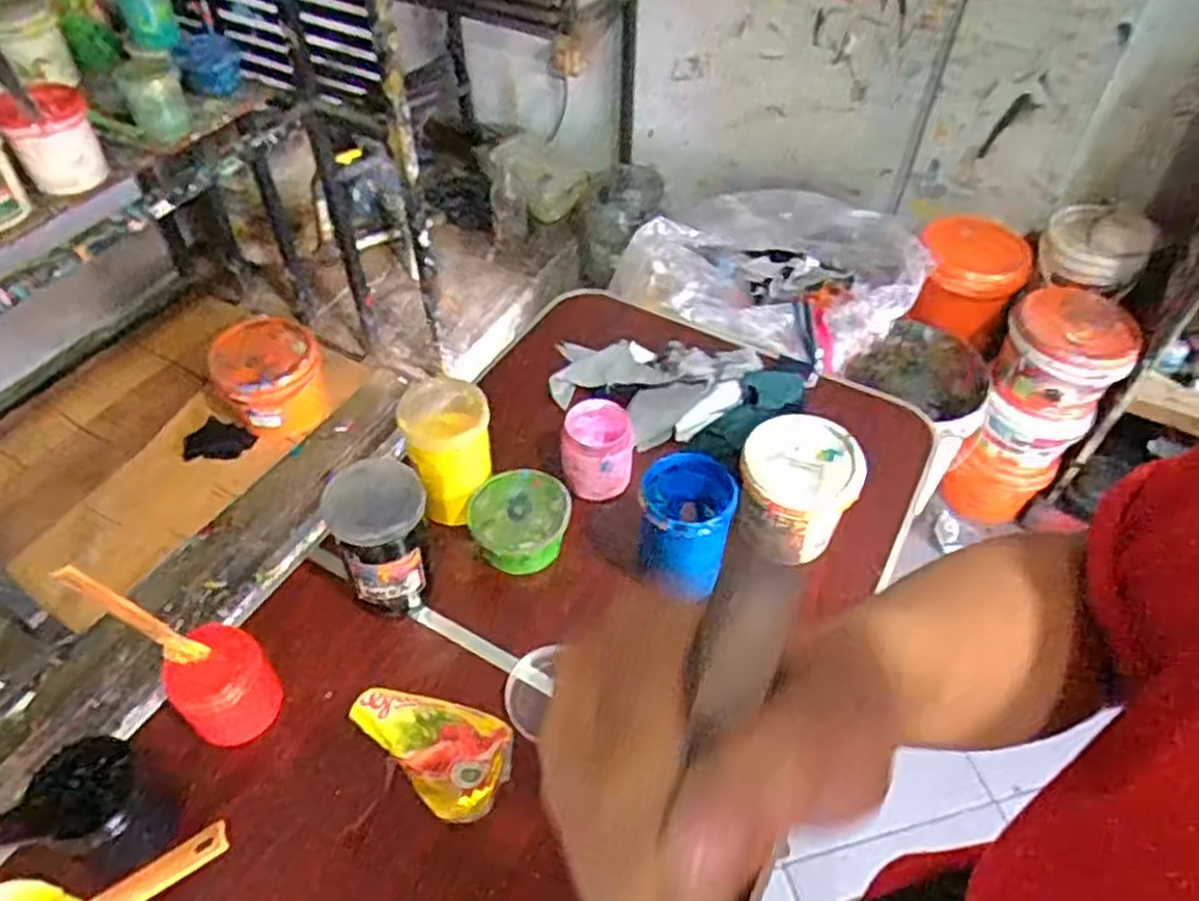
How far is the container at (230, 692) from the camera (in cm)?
74.4
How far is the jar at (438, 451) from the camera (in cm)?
92.8
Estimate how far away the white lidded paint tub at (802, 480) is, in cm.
91.3
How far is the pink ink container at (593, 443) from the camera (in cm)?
97.3
